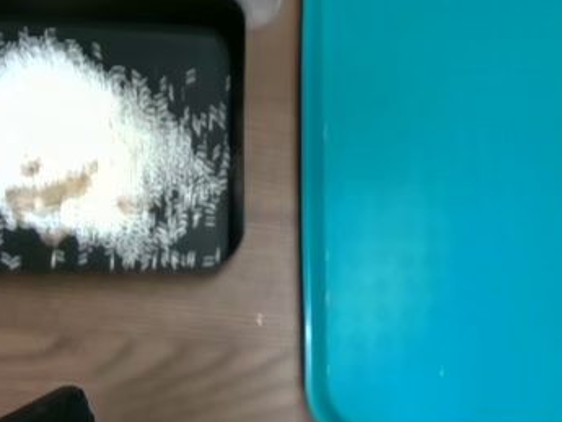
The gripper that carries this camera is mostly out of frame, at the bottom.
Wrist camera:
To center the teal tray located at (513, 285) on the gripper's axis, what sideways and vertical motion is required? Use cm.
Move the gripper 11.7 centimeters to the right and 12.5 centimeters down.
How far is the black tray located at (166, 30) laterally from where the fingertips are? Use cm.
Probably 12.4 centimeters to the left.
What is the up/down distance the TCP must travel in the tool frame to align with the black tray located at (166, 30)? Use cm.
I'd say 3.7 centimeters up.
